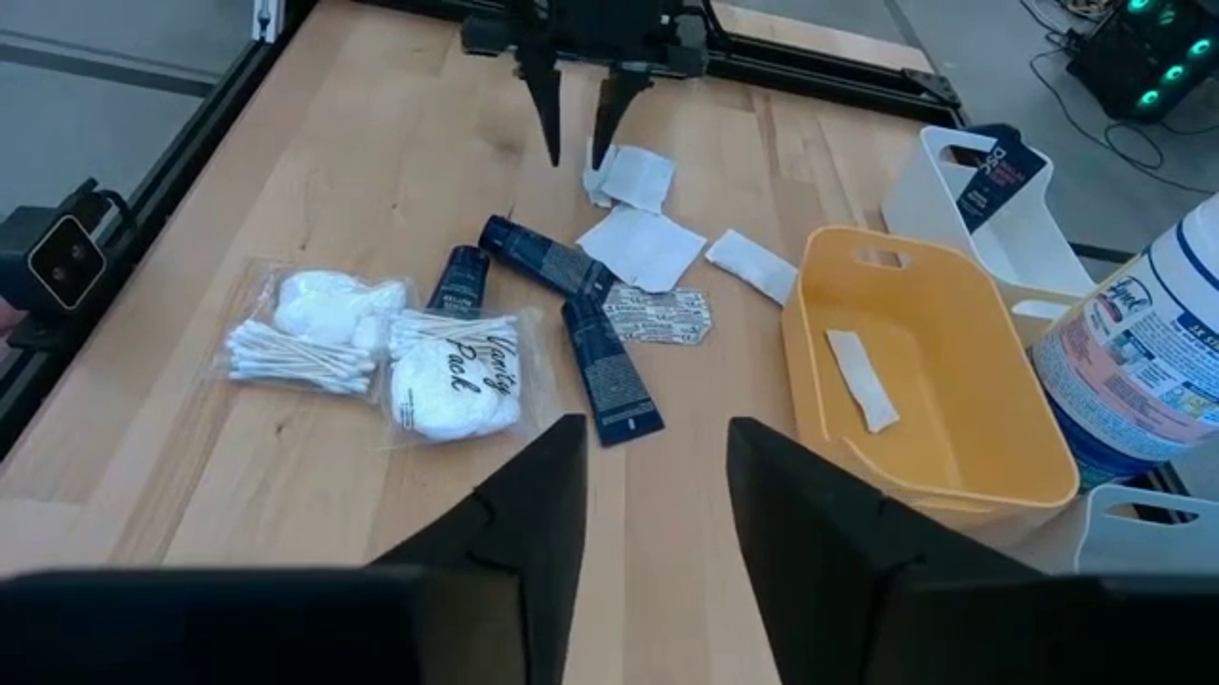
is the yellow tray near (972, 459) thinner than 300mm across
Yep.
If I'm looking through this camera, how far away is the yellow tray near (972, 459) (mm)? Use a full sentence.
The distance between the lens and the yellow tray near (972, 459) is 422mm.
